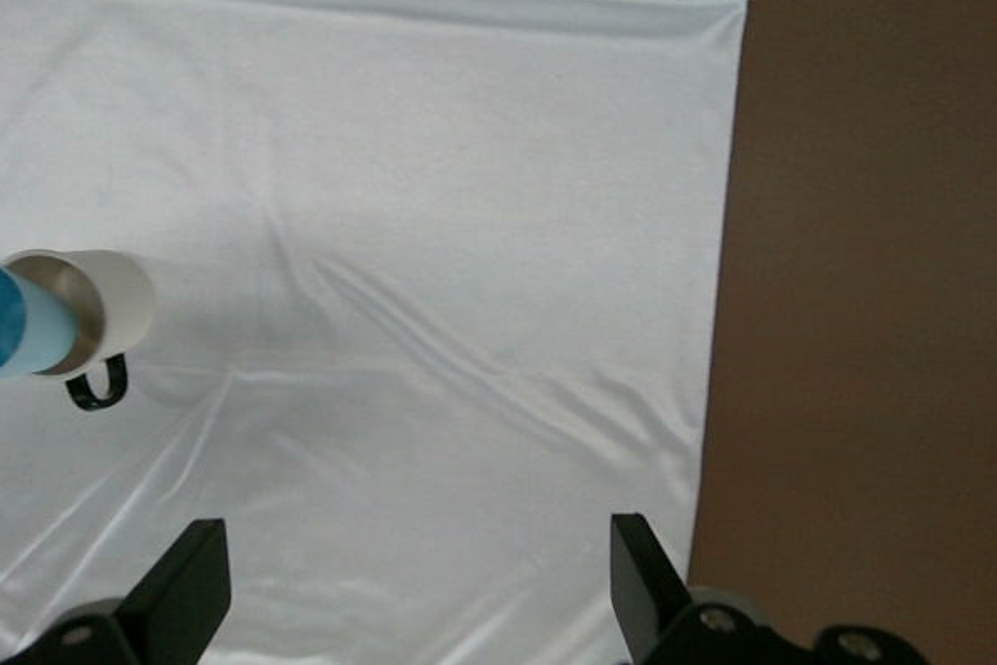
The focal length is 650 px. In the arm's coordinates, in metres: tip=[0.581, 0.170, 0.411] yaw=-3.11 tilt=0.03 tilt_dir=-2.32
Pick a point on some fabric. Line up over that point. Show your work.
Fabric: pixel (414, 198)
Going straight down, the gripper lands at: (438, 322)
Gap right in the image ≈ -0.016 m
Gap up in the image ≈ 0.098 m
Image right, in the arm's axes = (cos(yaw), sin(yaw)) = (cos(-3.11), sin(-3.11)) = (-1.000, -0.032)
Image up, in the arm's axes = (-sin(yaw), cos(yaw)) = (0.032, -1.000)
Move = gap right * image right + gap up * image up = -0.016 * (-1.000, -0.032) + 0.098 * (0.032, -1.000) = (0.019, -0.097) m
New position = tip + move = (0.581, 0.170) + (0.019, -0.097) = (0.600, 0.073) m
Length of the move = sqrt(0.019^2 + (-0.097)^2) = 0.099 m
Lined up already (within 0.02 m)? 0.099 >= 0.02, so no
